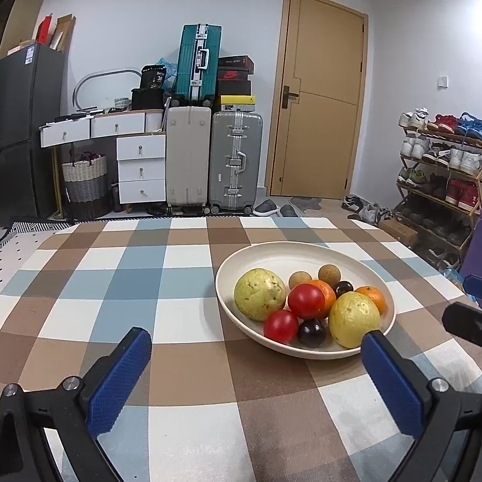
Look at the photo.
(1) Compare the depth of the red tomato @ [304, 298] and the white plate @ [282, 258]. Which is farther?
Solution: white plate
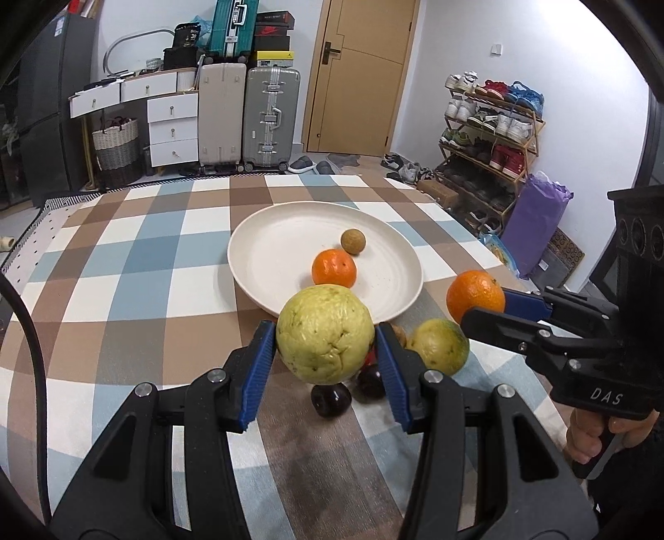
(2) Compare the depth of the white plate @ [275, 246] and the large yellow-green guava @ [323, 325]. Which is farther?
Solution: white plate
